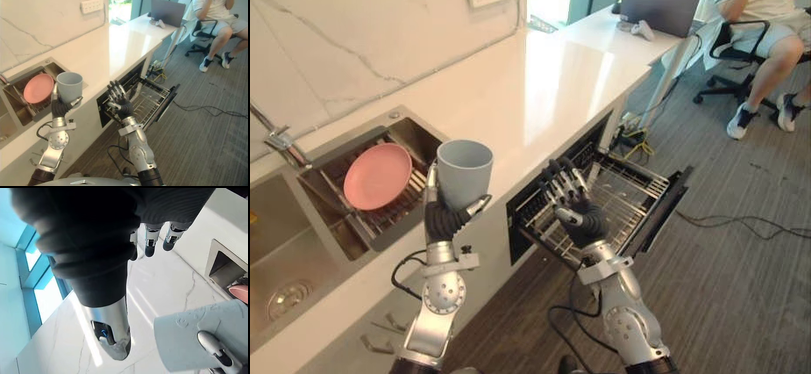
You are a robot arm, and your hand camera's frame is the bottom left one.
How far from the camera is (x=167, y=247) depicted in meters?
0.183

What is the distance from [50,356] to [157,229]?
965mm

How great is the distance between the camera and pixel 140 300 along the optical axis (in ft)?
1.987

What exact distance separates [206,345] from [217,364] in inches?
0.69

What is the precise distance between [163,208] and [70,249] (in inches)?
2.31

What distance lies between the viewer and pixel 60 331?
755 mm

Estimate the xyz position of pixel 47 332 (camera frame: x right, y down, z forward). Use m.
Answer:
(-0.514, 0.328, 0.816)

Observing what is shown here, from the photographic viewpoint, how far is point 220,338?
8.7 centimetres

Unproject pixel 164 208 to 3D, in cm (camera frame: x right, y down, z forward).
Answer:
(2.5, -4.5, 6.8)

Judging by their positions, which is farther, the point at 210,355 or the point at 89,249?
the point at 210,355

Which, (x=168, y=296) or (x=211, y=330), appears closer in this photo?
(x=211, y=330)

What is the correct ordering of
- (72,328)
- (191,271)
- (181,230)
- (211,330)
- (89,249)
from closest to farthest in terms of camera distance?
(89,249)
(211,330)
(181,230)
(191,271)
(72,328)

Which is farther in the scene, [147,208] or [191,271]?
[191,271]

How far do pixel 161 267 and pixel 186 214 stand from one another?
20.87 inches

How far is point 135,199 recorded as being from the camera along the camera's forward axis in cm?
5.1

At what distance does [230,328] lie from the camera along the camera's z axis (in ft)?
0.281

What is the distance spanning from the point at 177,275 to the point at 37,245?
58.2 centimetres

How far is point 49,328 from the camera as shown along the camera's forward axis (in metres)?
0.807

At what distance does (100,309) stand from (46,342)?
0.980 m

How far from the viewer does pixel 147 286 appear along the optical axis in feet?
1.994

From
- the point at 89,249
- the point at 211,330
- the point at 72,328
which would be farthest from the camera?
the point at 72,328

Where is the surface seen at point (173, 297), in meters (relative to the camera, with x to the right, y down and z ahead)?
(0.245, 0.057, 0.550)

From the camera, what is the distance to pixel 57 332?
76.6 centimetres
